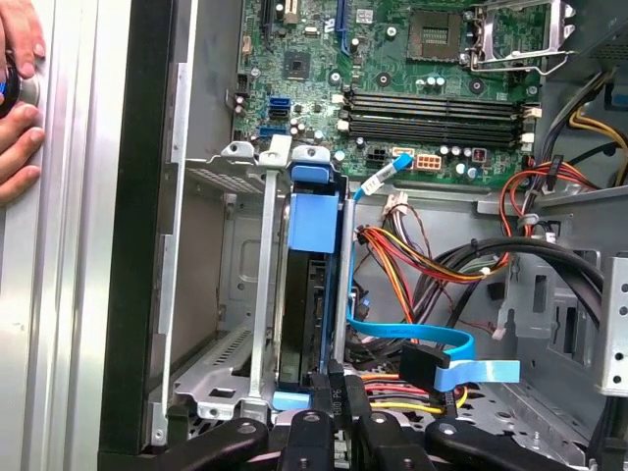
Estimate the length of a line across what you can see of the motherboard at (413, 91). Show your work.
Actual size ≈ 24.6 cm
Endpoints: (237, 84), (538, 96)
Size in pixels = √((538 − 237)² + (96 − 84)²) = 301 px
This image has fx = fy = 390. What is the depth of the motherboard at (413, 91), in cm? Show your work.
Depth = focal length × actual size ÷ size in pixels = 390 × 24.6 ÷ 301 = 31.9 cm
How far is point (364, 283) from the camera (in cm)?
33.7
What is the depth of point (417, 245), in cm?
30.0
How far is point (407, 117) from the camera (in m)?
0.317
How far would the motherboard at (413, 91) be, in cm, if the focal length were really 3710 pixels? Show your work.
Depth = focal length × actual size ÷ size in pixels = 3710 × 24.6 ÷ 301 = 303.2 cm
